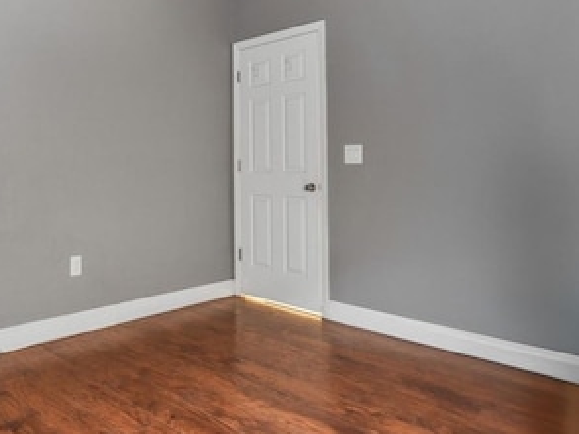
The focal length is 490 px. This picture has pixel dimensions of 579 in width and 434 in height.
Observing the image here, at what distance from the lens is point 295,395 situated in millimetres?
2429

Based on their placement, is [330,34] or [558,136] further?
[330,34]

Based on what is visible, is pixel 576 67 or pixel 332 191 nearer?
pixel 576 67

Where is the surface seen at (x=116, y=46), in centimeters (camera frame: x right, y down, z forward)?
(-117, -116, 308)

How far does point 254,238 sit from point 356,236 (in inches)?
34.7

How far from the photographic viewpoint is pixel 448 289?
3129 mm

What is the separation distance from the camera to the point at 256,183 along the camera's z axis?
12.8 feet

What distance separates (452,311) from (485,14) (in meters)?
1.65

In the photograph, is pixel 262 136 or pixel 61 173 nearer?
pixel 61 173

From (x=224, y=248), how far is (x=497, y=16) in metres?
2.39

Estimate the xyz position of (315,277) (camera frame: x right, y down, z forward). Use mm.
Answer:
(132, 403, 3619)

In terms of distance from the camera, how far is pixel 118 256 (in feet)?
10.5

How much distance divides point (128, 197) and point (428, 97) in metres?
1.99

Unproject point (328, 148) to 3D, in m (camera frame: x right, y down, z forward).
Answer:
(0.23, -0.49, 3.48)

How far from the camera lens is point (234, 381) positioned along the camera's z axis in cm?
252

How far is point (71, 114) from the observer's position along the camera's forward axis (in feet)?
9.36

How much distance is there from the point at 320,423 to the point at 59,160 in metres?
2.02

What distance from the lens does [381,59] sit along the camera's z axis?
322 cm

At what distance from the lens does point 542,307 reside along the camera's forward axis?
2861mm

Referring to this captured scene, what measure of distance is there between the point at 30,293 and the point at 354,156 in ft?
7.27

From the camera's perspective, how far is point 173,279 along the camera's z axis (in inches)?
141
